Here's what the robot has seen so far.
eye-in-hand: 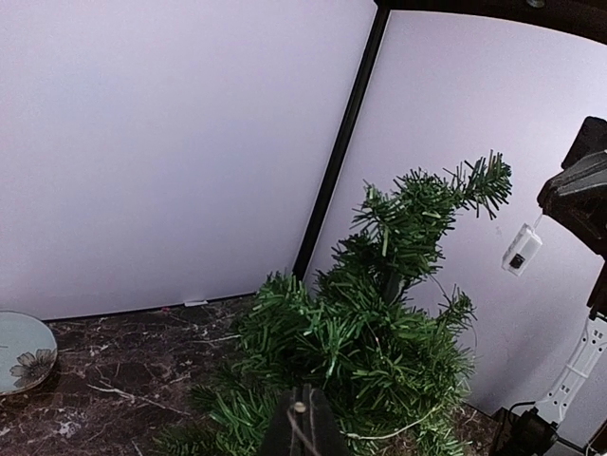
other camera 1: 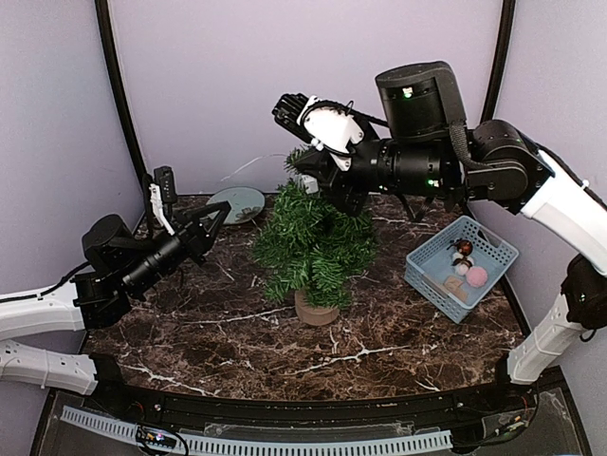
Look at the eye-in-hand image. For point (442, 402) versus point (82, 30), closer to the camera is point (442, 402).
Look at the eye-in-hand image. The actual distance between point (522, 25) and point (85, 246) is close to 112.1 cm.
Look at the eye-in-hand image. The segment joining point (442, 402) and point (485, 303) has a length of 66.0 cm.
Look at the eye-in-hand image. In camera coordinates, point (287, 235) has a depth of 95.0 cm.
